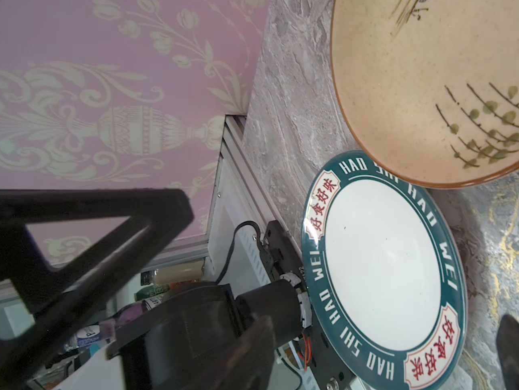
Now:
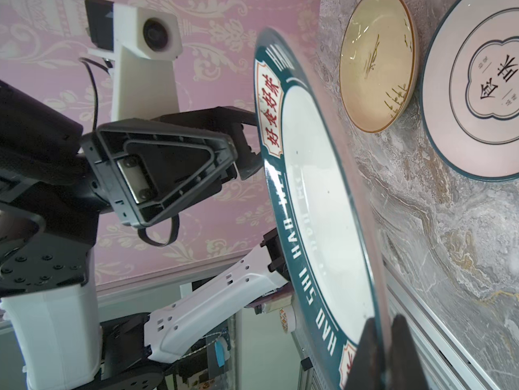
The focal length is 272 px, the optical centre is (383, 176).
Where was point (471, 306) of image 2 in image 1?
out of view
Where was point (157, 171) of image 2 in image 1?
moved
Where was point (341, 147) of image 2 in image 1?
moved
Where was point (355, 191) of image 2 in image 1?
moved
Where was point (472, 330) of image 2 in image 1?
out of view
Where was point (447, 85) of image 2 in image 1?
out of view
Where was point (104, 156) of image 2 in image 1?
moved
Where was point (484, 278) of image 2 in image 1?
out of view
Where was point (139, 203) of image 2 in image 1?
moved
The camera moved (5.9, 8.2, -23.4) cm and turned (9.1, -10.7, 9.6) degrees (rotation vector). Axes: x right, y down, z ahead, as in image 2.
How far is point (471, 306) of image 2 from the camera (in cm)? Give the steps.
In image 1: out of view, so can't triangulate
Depth by eye ≈ 32.5 cm
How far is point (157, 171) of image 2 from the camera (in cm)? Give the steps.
In image 1: it moved, so can't triangulate
Depth by eye ≈ 18.3 cm
